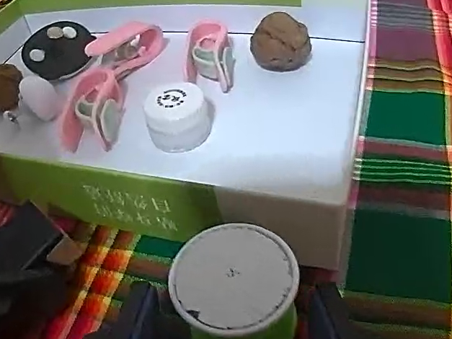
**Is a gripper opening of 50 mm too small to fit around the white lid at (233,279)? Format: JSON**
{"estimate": false}

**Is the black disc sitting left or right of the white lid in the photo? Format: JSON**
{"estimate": "left"}

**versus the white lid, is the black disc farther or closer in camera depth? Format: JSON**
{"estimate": "farther"}

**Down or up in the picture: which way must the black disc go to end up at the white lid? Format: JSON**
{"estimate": "down"}

